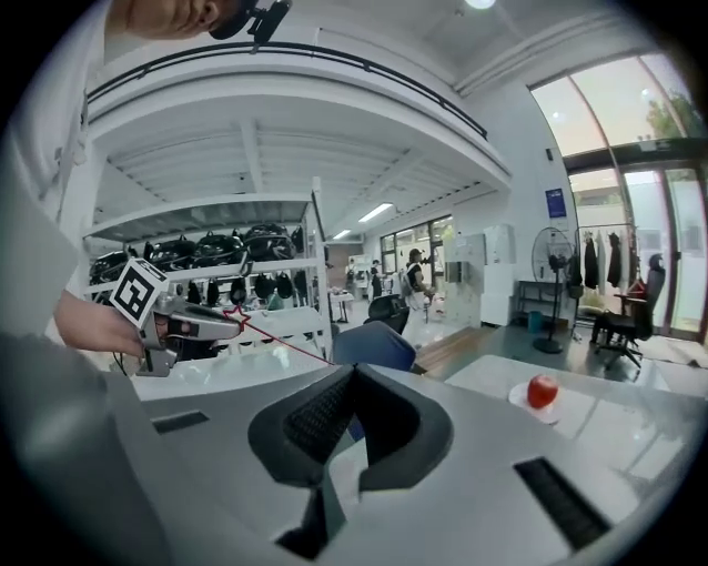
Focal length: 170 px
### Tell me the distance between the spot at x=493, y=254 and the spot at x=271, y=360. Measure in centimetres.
About 355.5 centimetres.

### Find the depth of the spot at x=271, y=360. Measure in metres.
About 1.280 metres.

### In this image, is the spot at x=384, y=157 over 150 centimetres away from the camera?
Yes.

